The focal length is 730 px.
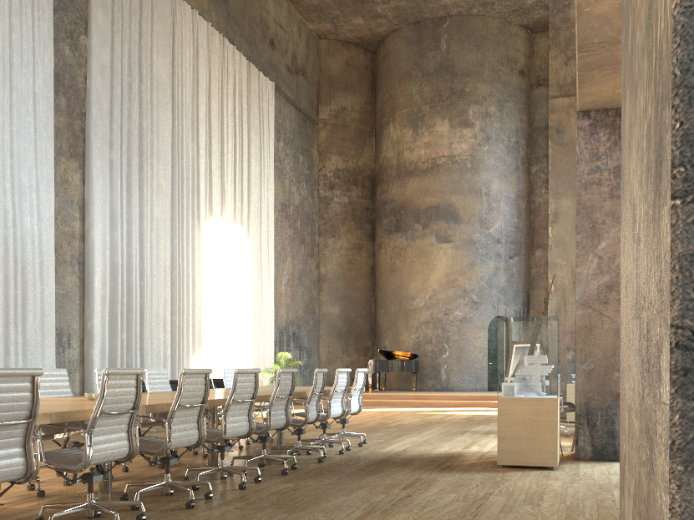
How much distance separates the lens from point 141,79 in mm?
14467

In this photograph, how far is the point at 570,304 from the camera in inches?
585

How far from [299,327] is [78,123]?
10485 millimetres

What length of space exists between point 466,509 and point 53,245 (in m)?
8.84

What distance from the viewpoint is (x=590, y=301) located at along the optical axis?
813cm

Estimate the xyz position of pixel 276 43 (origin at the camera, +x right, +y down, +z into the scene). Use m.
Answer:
(-1.94, -5.86, 21.47)

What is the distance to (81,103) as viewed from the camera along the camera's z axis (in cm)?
1295

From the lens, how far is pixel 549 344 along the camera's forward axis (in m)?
51.8

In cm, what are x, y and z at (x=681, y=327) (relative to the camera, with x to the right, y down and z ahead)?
(35, 7, 78)

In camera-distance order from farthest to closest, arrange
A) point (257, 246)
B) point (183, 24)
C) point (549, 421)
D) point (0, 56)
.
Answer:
point (257, 246) → point (183, 24) → point (0, 56) → point (549, 421)

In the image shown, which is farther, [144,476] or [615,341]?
[615,341]

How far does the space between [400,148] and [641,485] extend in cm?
2285

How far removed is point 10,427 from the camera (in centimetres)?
370

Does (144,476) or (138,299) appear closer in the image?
(144,476)

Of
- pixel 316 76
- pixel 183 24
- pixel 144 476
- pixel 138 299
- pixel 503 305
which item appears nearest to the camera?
pixel 144 476

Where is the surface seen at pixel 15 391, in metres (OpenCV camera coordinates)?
(-1.70, 0.67, 3.69)

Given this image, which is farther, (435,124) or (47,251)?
(435,124)

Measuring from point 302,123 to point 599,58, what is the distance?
652 inches

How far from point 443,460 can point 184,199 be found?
955cm

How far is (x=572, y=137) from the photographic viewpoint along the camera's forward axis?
1536 cm

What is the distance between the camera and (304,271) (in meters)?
22.5

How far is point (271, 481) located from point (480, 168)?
17613mm

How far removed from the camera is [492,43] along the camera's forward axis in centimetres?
2337
